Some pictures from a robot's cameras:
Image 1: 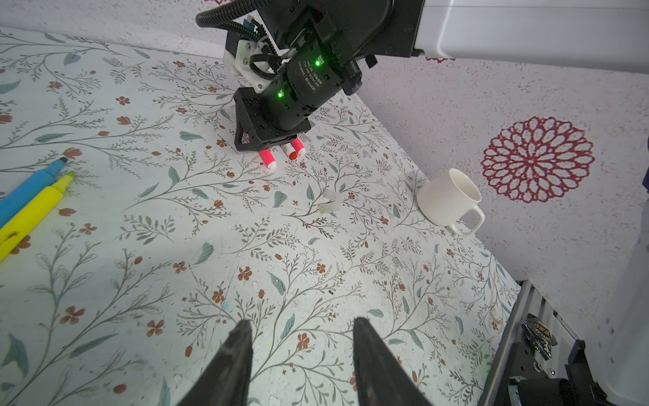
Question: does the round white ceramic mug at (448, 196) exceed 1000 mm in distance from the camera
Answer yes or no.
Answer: No

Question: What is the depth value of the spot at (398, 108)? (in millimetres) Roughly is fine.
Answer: Approx. 679 mm

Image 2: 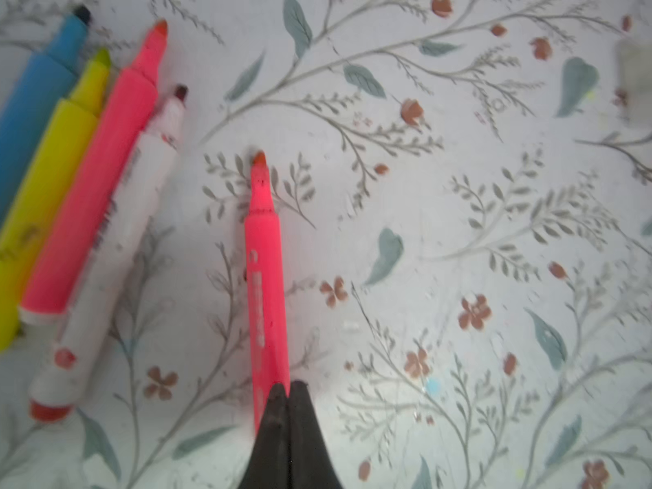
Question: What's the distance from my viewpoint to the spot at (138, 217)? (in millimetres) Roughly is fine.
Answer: Approx. 98 mm

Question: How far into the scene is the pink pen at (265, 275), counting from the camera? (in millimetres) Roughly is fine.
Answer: Approx. 108 mm

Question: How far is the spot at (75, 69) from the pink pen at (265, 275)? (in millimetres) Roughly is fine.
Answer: Approx. 113 mm

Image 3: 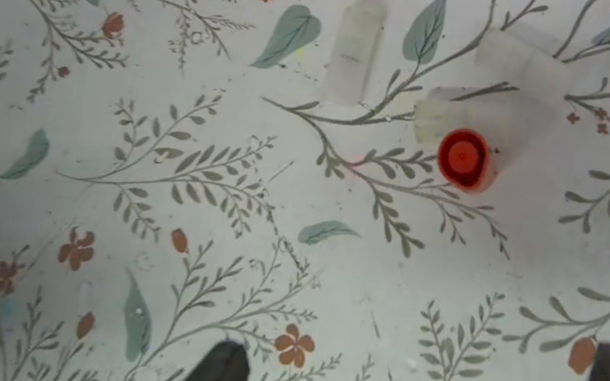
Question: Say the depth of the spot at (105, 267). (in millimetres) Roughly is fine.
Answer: Approx. 248 mm

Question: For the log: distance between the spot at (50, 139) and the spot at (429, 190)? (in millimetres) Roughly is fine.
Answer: Approx. 176 mm

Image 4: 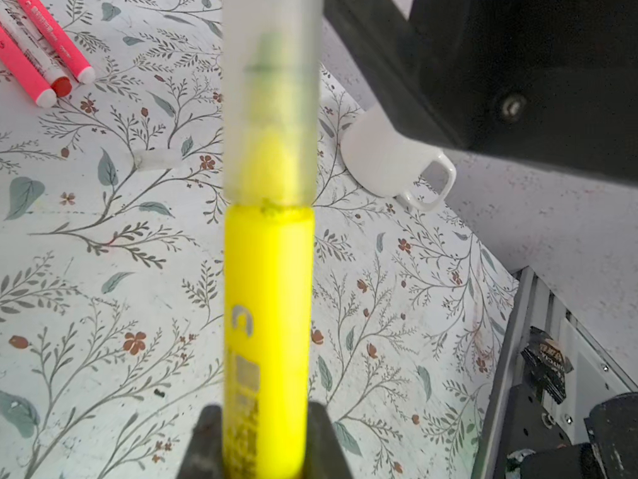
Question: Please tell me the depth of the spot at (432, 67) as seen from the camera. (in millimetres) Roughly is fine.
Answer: Approx. 97 mm

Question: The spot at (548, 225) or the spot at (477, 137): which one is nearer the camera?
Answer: The spot at (477, 137)

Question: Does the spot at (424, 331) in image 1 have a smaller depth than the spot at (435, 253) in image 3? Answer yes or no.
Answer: No

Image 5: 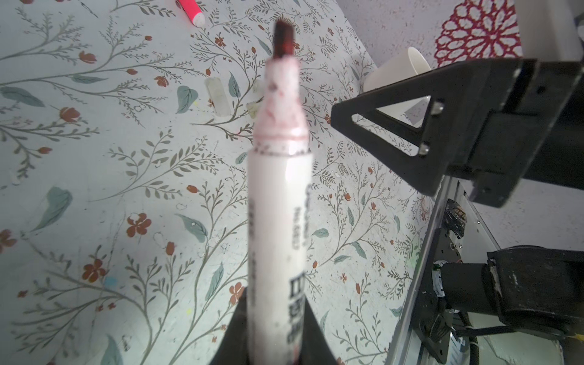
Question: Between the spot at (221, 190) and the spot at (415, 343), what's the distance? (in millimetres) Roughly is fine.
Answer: Approx. 321 mm

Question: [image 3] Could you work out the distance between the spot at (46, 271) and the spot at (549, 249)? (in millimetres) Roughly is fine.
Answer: Approx. 208 mm

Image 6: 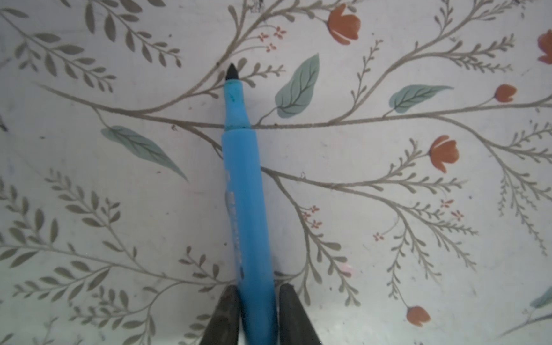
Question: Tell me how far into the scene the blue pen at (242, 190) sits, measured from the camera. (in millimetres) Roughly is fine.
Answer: Approx. 84 mm

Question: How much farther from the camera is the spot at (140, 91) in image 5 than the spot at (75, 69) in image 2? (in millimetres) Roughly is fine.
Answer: 87 mm

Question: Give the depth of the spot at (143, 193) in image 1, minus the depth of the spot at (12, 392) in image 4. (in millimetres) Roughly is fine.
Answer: 59 mm

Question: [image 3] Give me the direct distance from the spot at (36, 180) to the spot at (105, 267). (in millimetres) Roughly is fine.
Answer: Approx. 54 mm

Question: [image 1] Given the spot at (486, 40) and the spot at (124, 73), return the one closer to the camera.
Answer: The spot at (486, 40)

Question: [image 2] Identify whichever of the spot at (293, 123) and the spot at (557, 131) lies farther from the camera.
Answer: The spot at (557, 131)

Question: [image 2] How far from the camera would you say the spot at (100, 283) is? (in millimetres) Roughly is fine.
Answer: Approx. 93 mm

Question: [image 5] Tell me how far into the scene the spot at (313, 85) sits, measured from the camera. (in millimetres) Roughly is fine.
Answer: Approx. 326 mm

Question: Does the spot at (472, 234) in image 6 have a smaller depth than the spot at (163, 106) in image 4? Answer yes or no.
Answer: Yes

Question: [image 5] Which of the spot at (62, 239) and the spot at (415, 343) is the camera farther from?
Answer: The spot at (415, 343)

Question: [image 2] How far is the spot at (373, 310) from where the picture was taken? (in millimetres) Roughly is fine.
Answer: Approx. 130 mm

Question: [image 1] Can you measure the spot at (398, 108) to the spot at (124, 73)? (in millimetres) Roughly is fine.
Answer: Approx. 652 mm

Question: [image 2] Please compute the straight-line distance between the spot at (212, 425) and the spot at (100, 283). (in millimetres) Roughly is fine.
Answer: Approx. 72 mm

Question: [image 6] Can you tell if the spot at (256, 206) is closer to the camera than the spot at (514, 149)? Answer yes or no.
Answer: Yes

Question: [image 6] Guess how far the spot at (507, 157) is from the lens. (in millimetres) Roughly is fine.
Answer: Approx. 113 mm

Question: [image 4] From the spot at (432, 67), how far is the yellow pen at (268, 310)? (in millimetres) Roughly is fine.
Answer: Approx. 66 mm

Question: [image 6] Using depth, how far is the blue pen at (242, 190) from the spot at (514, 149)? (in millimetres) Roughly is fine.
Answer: Approx. 135 mm

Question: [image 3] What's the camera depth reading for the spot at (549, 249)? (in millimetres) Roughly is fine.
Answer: Approx. 176 mm

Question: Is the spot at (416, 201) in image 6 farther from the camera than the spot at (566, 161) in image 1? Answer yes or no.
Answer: No

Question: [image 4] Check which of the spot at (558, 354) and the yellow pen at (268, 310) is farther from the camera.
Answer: The spot at (558, 354)

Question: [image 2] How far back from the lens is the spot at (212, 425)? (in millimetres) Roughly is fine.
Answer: Approx. 113 mm

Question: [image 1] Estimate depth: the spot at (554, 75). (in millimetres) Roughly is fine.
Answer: Approx. 446 mm

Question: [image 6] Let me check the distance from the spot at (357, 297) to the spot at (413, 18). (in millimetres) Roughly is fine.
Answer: Approx. 127 mm

